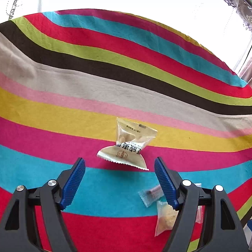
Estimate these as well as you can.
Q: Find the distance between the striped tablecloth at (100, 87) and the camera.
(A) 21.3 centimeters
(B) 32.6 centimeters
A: (A)
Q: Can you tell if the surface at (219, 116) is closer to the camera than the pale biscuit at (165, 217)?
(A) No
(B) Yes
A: (A)
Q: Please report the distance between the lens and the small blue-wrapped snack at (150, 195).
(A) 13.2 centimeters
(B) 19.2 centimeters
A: (A)
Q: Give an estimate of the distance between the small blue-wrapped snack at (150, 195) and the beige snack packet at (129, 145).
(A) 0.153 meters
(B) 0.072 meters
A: (B)
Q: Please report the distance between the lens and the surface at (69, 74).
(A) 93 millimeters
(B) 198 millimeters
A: (B)
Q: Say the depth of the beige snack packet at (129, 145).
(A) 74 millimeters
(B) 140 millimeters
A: (B)
